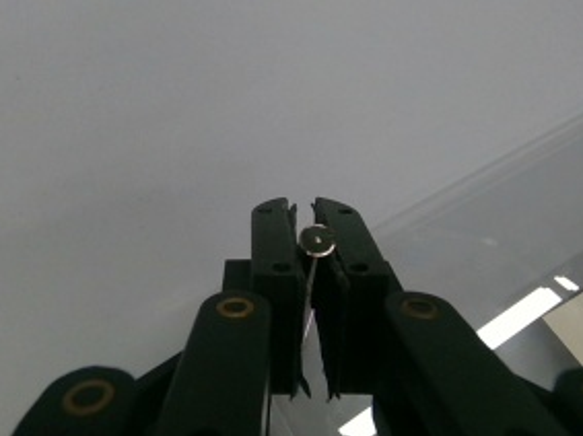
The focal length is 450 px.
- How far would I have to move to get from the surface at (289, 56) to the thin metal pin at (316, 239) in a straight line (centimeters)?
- 10.2 cm
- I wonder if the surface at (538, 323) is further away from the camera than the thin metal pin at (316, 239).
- yep
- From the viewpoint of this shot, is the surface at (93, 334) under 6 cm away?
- nope
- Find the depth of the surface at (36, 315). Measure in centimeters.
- 12.2 cm
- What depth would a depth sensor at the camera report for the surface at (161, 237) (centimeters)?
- 13.6 cm
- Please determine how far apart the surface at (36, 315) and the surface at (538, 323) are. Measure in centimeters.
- 14.8 cm
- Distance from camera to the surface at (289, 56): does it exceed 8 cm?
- yep
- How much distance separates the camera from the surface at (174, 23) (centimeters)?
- 16.2 cm
